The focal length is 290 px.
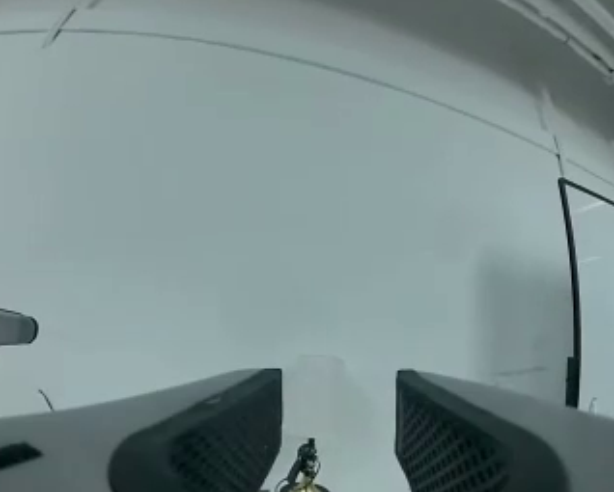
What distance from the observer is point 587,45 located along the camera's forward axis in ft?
3.342

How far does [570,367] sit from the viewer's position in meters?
0.617

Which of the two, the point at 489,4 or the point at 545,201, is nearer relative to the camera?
the point at 545,201

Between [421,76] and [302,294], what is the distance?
1146 mm

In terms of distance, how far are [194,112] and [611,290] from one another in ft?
5.207

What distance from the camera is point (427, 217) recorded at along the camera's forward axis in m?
0.985

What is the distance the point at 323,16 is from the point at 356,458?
1.787 meters

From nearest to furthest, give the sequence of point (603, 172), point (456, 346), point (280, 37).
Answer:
1. point (456, 346)
2. point (280, 37)
3. point (603, 172)

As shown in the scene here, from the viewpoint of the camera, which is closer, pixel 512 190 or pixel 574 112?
pixel 512 190

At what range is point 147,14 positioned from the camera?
99.7 cm

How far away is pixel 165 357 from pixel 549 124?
219.8 centimetres

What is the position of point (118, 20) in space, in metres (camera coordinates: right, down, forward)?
(-0.854, -0.961, 0.968)

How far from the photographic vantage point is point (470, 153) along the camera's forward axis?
1.109m

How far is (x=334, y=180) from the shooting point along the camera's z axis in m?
0.951

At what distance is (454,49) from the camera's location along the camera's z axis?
131.2 cm

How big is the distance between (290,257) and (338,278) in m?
0.158

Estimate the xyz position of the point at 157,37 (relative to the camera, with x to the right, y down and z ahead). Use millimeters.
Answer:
(-634, -834, 975)

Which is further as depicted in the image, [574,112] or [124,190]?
[574,112]

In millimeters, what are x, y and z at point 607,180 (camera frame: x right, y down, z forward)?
(2039, -425, 1362)

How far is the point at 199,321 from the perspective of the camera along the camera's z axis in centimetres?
77.5

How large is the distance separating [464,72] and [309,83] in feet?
2.988

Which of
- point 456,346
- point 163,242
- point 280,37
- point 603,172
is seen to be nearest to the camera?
point 163,242

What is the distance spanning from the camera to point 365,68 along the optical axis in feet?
3.667
